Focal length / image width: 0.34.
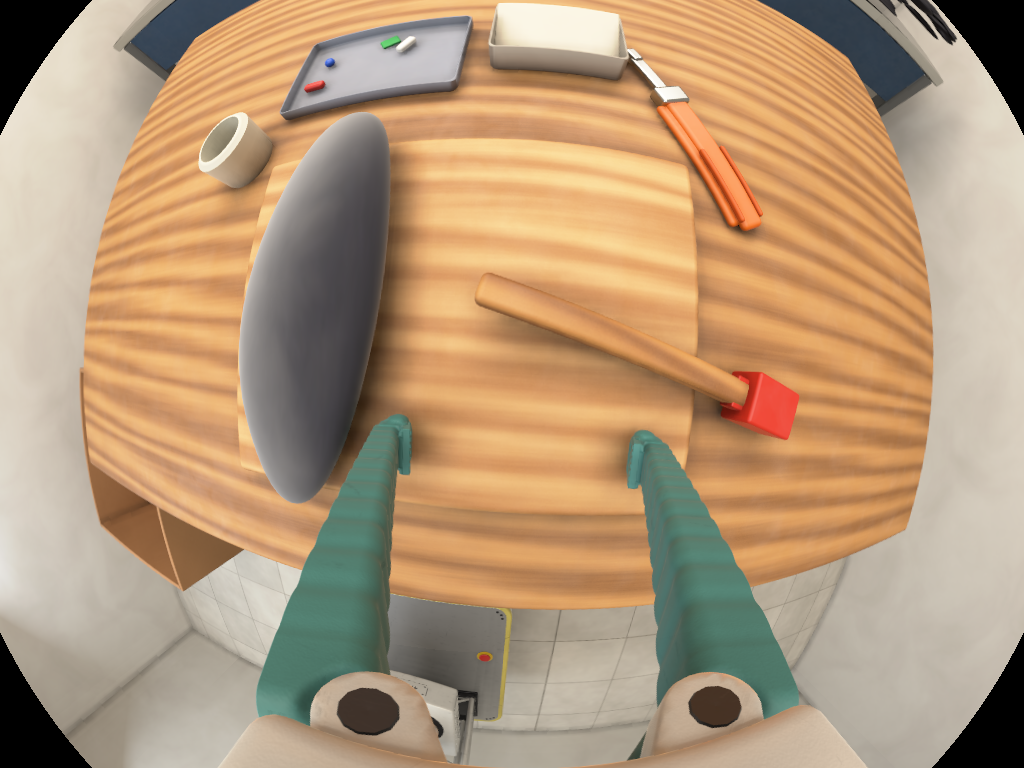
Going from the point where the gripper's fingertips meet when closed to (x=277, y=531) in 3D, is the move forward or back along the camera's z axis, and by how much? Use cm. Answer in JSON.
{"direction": "forward", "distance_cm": 4.1}

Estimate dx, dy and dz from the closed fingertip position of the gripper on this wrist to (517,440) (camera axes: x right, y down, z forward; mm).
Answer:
(-3, -7, 7)

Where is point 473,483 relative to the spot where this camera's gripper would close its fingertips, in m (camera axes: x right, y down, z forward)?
(-0.043, 0.034, 0.009)

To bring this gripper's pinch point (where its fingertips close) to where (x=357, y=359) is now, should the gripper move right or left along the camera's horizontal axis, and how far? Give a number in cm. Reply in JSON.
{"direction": "left", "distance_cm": 12.6}

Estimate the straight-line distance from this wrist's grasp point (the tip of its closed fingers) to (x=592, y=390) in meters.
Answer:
0.08

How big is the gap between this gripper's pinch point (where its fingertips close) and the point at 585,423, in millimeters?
63

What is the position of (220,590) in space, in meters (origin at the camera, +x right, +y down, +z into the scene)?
(-1.555, 1.102, 1.116)

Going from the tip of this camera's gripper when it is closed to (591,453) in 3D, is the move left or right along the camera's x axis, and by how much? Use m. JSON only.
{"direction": "right", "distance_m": 0.065}

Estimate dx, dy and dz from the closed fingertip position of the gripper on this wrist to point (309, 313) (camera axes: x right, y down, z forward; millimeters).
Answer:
(-165, -113, -67)

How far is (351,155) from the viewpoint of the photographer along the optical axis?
231mm

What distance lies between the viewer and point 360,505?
0.372 ft

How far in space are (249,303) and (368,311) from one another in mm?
134

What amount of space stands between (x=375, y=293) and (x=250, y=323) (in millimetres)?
131

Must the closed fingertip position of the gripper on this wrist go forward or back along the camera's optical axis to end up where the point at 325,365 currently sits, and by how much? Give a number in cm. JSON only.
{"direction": "back", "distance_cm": 6.1}

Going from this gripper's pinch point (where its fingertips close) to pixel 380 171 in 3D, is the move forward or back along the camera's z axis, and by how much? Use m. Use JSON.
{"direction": "back", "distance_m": 0.059}

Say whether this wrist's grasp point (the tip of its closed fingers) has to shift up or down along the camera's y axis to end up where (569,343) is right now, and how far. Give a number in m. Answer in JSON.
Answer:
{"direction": "up", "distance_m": 0.094}

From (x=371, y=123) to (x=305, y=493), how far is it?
13.76 inches

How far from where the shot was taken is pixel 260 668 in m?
1.13

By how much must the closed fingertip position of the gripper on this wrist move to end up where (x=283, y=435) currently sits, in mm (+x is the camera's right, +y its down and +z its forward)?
(-203, -14, -51)

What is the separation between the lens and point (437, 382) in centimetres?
30.3
